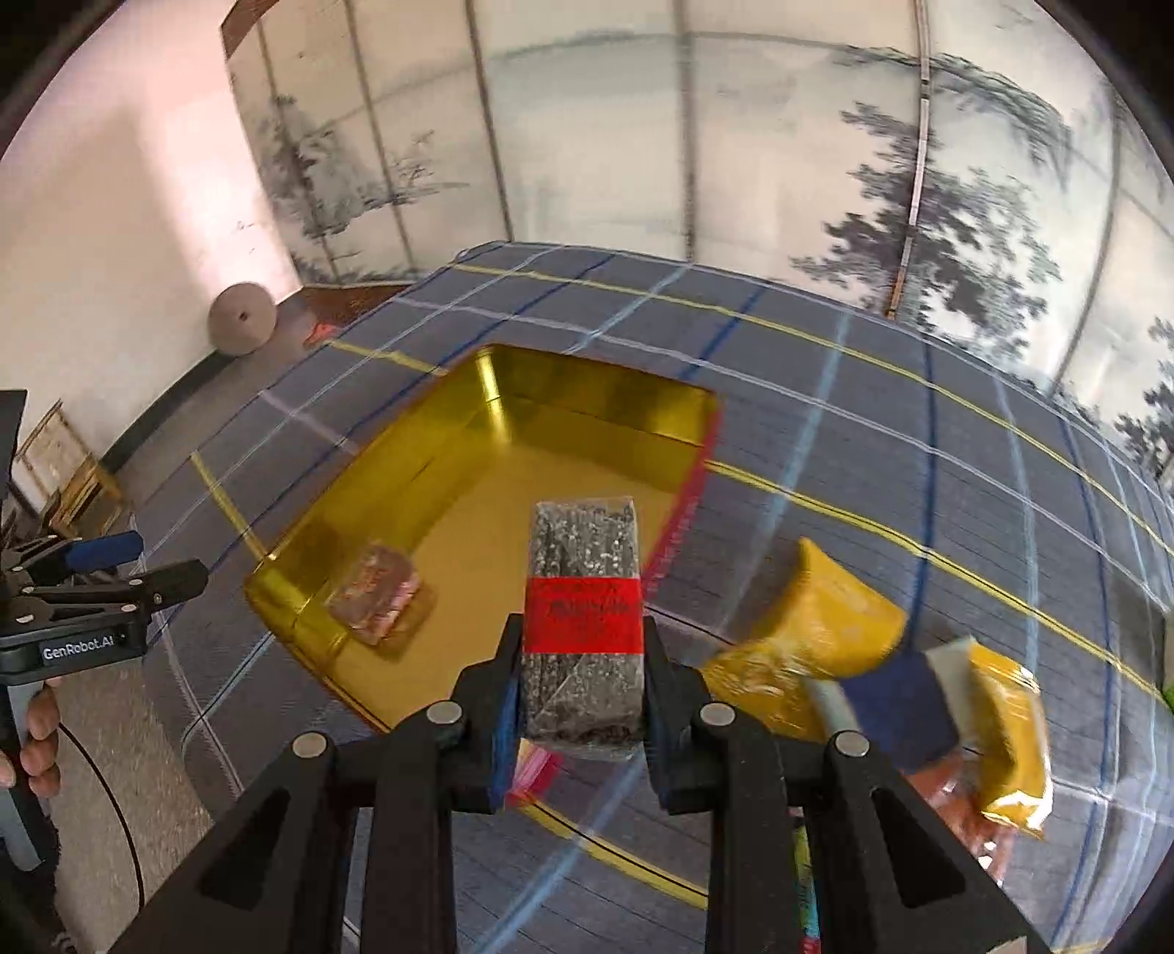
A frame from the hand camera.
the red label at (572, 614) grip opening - 1.8 centimetres
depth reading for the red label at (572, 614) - 10.1 centimetres
